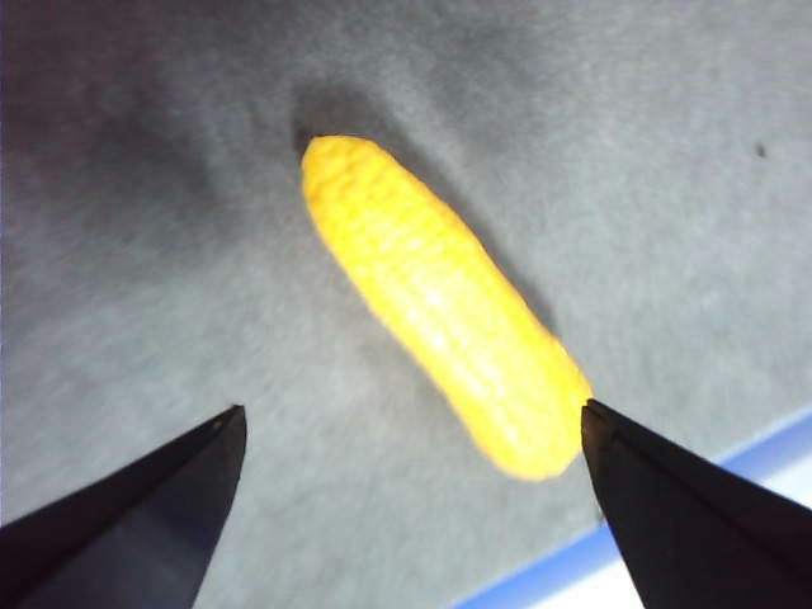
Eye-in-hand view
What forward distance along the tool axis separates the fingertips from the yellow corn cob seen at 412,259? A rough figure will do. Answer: 0.04 m
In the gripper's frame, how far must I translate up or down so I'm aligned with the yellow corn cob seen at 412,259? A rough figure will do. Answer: up by 0.03 m
